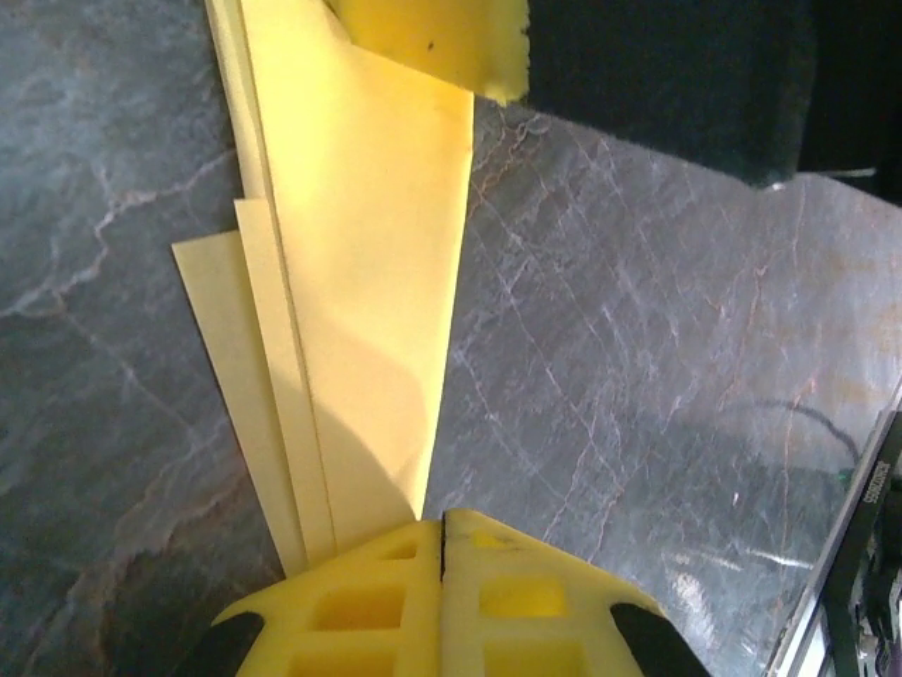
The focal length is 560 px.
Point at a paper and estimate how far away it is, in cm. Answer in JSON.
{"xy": [212, 261], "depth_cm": 7.3}
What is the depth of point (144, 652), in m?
0.067
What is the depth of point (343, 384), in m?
0.086
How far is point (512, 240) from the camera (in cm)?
11.3
